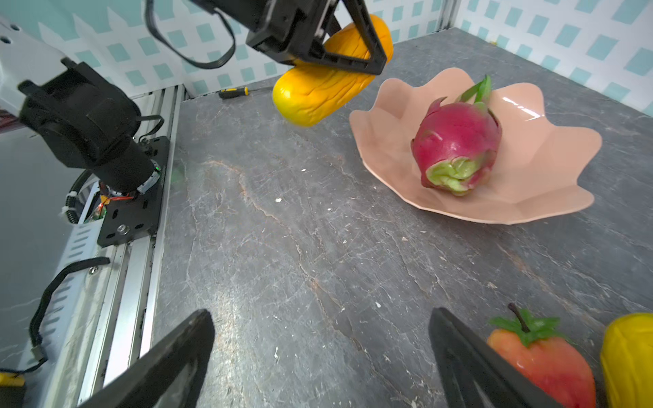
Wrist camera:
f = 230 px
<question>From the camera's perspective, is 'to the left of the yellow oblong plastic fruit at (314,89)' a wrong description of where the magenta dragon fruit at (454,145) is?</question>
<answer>Yes</answer>
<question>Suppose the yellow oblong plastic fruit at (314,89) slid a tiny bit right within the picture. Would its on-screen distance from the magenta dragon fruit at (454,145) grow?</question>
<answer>No</answer>
